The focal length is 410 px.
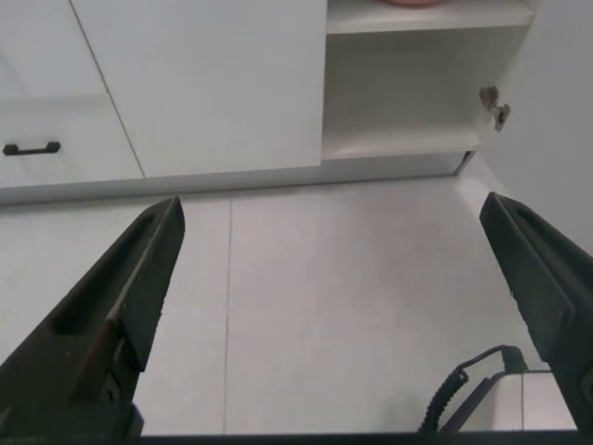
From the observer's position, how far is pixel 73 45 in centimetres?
64.1

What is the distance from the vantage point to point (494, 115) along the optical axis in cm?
83.3

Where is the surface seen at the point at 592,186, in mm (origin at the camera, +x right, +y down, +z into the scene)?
(478, -59, 633)

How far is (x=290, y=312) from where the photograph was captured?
2.553 feet

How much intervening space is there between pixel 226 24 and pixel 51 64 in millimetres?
295

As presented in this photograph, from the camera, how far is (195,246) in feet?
2.891

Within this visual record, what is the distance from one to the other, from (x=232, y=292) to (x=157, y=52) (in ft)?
1.482

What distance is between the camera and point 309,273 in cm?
83.2

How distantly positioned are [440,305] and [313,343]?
0.858ft

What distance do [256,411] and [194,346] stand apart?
16.4 cm

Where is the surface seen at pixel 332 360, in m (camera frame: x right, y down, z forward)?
(0.067, 0.247, 0.719)

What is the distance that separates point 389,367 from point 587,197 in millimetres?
438

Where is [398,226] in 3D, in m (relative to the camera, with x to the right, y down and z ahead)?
(0.232, 0.010, 0.908)

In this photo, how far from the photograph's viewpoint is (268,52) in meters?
0.679

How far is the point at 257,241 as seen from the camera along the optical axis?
88.8cm

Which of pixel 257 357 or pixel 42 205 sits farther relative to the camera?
pixel 42 205

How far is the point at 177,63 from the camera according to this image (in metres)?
0.680

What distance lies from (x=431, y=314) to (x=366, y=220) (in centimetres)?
25.6

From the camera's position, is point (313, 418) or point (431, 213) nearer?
point (313, 418)

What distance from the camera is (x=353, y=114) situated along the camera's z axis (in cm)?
96.6

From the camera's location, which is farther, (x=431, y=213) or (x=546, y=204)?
(x=431, y=213)
